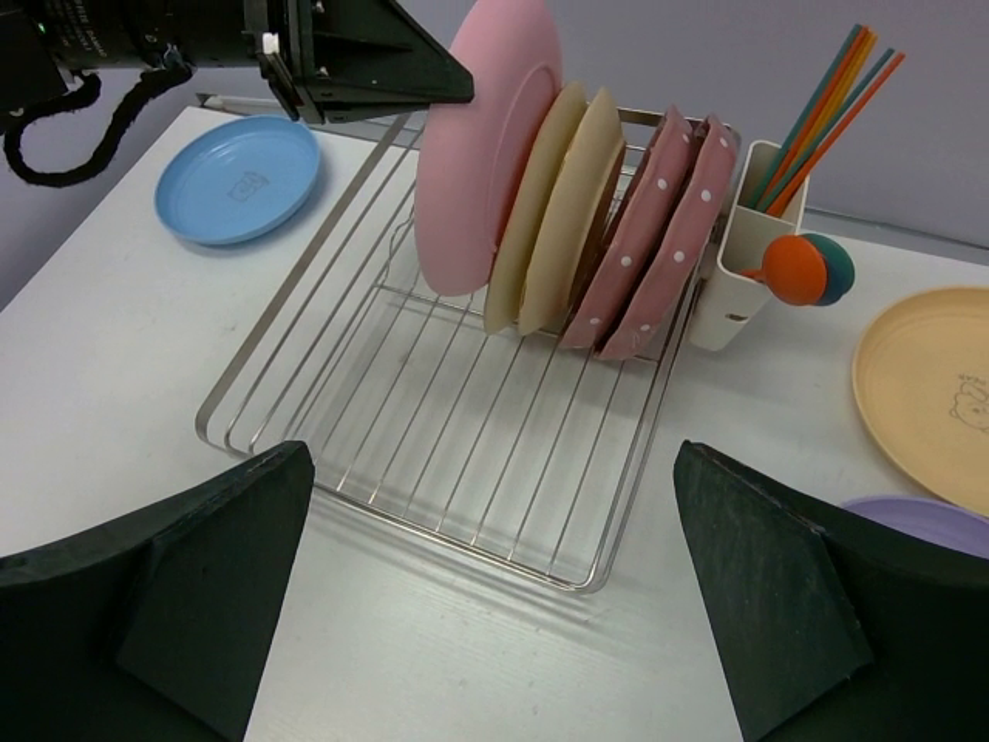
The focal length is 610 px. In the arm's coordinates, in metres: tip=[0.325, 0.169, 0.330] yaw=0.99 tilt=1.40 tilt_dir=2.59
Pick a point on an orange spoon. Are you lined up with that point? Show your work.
Orange spoon: pixel (796, 266)
Going straight down, the gripper lands at: (559, 634)
Gap right in the image: about 0.147 m
Gap up in the image: about 0.159 m
Image right, in the arm's axes = (cos(yaw), sin(yaw)) = (cos(0.99), sin(0.99)) = (0.549, 0.836)
Image up, in the arm's axes = (-sin(yaw), cos(yaw)) = (-0.836, 0.549)
Move = gap right * image right + gap up * image up = 0.147 * (0.549, 0.836) + 0.159 * (-0.836, 0.549) = (-0.052, 0.210) m
Target = tip + move = (0.325, 0.169) + (-0.052, 0.210) = (0.273, 0.379) m
Length of the move = sqrt((-0.052)^2 + 0.210^2) = 0.216 m
Lined up (within 0.02 m)? 0.216 >= 0.02, so no
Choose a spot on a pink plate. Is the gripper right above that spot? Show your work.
Pink plate: pixel (487, 139)
Going straight down, the gripper lands at: (559, 634)
Gap right in the image: about -0.014 m
Gap up in the image: about 0.217 m
Image right, in the arm's axes = (cos(yaw), sin(yaw)) = (cos(0.99), sin(0.99)) = (0.549, 0.836)
Image up, in the arm's axes = (-sin(yaw), cos(yaw)) = (-0.836, 0.549)
Move = gap right * image right + gap up * image up = -0.014 * (0.549, 0.836) + 0.217 * (-0.836, 0.549) = (-0.189, 0.107) m
Target = tip + move = (0.325, 0.169) + (-0.189, 0.107) = (0.136, 0.276) m
Length of the move = sqrt((-0.189)^2 + 0.107^2) = 0.217 m
Lined up (within 0.02 m)? 0.217 >= 0.02, so no
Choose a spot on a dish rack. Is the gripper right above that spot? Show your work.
Dish rack: pixel (448, 449)
Going straight down, the gripper lands at: (559, 634)
Gap right in the image: about -0.085 m
Gap up in the image: about 0.145 m
Image right, in the arm's axes = (cos(yaw), sin(yaw)) = (cos(0.99), sin(0.99)) = (0.549, 0.836)
Image up, in the arm's axes = (-sin(yaw), cos(yaw)) = (-0.836, 0.549)
Move = gap right * image right + gap up * image up = -0.085 * (0.549, 0.836) + 0.145 * (-0.836, 0.549) = (-0.168, 0.009) m
Target = tip + move = (0.325, 0.169) + (-0.168, 0.009) = (0.157, 0.178) m
Length of the move = sqrt((-0.168)^2 + 0.009^2) = 0.168 m
Lined up (within 0.02 m)? 0.168 >= 0.02, so no
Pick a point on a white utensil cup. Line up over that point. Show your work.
White utensil cup: pixel (742, 255)
Going straight down, the gripper lands at: (559, 634)
Gap right in the image: about 0.148 m
Gap up in the image: about 0.232 m
Image right, in the arm's axes = (cos(yaw), sin(yaw)) = (cos(0.99), sin(0.99)) = (0.549, 0.836)
Image up, in the arm's axes = (-sin(yaw), cos(yaw)) = (-0.836, 0.549)
Move = gap right * image right + gap up * image up = 0.148 * (0.549, 0.836) + 0.232 * (-0.836, 0.549) = (-0.113, 0.251) m
Target = tip + move = (0.325, 0.169) + (-0.113, 0.251) = (0.212, 0.420) m
Length of the move = sqrt((-0.113)^2 + 0.251^2) = 0.275 m
Lined up before the move (within 0.02 m)? 0.275 >= 0.02, so no
